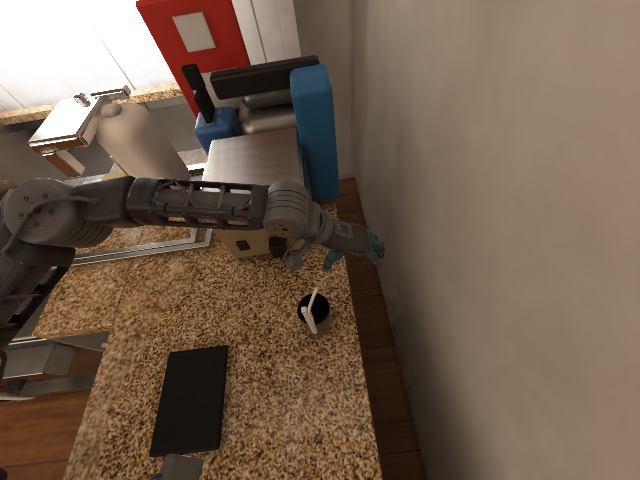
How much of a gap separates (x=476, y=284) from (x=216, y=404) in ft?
2.103

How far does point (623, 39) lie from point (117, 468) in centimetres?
105.6

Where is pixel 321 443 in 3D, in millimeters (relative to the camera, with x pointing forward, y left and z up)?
(579, -3, -439)

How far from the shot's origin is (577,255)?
0.317 m

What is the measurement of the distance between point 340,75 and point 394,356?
1.670 m

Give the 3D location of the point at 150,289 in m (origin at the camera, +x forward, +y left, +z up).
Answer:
(0.831, 0.525, -0.153)

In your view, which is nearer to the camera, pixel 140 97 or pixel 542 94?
pixel 542 94

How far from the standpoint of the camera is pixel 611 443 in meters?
0.308

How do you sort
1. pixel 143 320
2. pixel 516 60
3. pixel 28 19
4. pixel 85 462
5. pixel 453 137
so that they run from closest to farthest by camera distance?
1. pixel 516 60
2. pixel 453 137
3. pixel 85 462
4. pixel 143 320
5. pixel 28 19

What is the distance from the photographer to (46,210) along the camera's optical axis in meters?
0.383

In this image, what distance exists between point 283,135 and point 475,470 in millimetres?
1029

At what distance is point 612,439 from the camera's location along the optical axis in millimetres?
306

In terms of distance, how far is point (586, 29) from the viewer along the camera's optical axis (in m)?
0.272

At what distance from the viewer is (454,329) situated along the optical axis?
0.698 m

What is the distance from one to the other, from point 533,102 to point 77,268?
1259 mm

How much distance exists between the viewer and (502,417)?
52.9cm

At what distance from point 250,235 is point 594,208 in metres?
0.675

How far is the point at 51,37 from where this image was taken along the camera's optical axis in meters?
1.180

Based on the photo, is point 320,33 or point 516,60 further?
point 320,33

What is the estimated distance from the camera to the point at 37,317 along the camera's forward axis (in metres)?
0.844

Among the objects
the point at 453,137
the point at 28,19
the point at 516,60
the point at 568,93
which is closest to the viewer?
the point at 568,93

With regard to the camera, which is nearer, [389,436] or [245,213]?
[245,213]

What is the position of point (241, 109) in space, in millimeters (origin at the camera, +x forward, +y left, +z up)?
(860, 251, 418)
